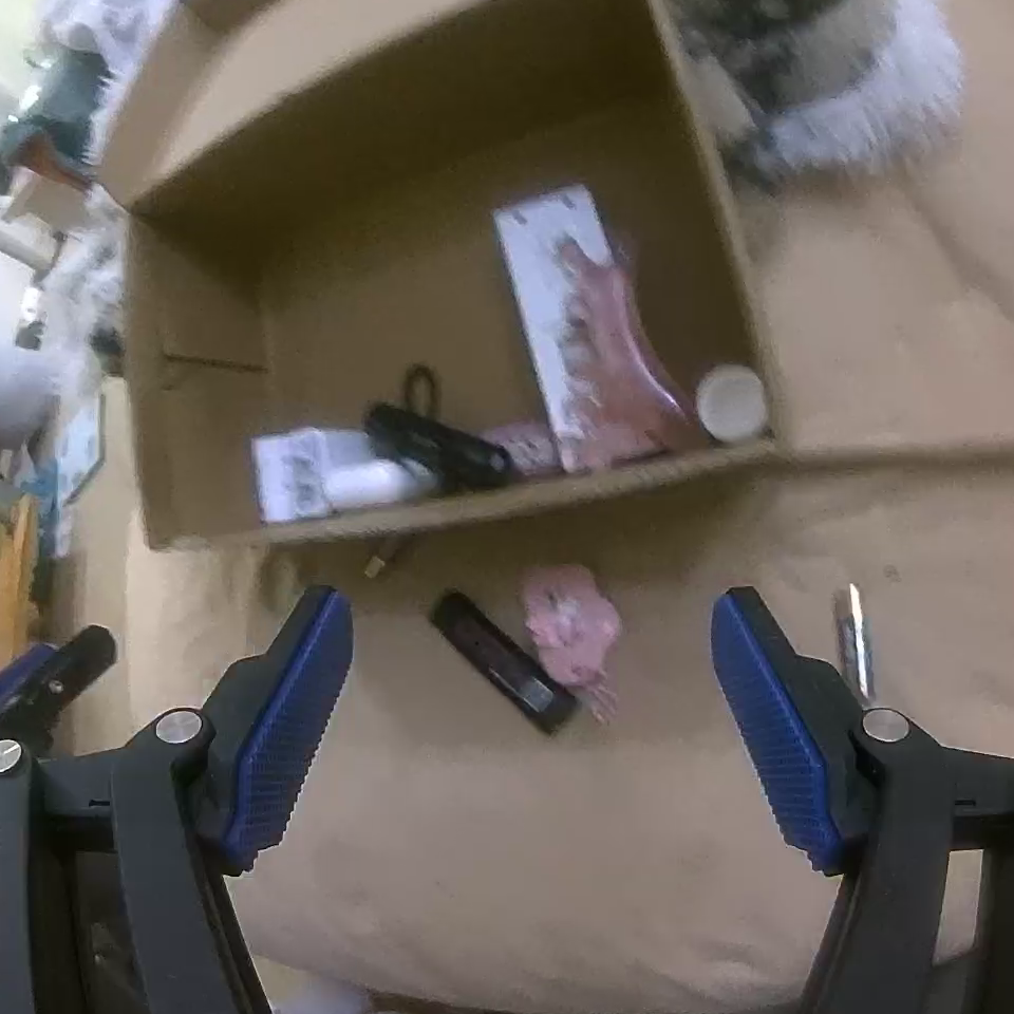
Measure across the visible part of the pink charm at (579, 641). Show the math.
Real size ≈ 3.5 cm
Edges: (540, 658), (620, 624)
Size in pixels = √((620 − 540)² + (658 − 624)²) = 87 px
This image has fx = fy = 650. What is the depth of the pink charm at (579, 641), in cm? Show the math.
Distance = focal length × real size ÷ size in pixels = 650 × 3.5 ÷ 87 = 26.1 cm
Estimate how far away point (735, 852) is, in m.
0.199
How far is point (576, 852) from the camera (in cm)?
22.3
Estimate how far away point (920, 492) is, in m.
0.219
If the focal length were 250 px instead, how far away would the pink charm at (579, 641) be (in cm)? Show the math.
Distance = focal length × real size ÷ size in pixels = 250 × 3.5 ÷ 87 = 10.1 cm
